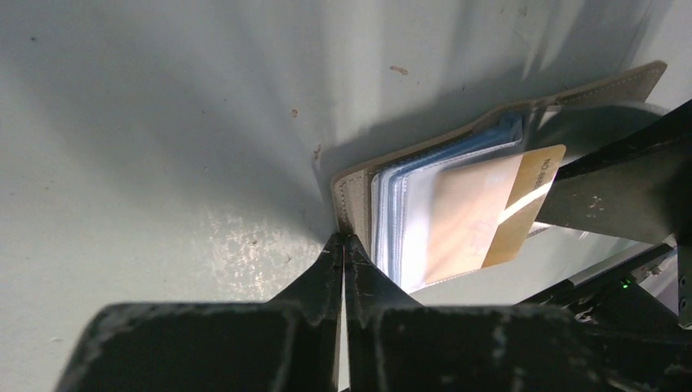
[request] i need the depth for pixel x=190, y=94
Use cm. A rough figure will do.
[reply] 9
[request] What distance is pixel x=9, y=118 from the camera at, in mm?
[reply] 76
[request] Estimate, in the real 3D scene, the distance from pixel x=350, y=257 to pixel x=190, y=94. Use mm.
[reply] 66
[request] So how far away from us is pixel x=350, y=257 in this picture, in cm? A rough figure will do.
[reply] 11
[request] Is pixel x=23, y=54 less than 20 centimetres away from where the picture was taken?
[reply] yep
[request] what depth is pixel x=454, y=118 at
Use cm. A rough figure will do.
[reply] 14
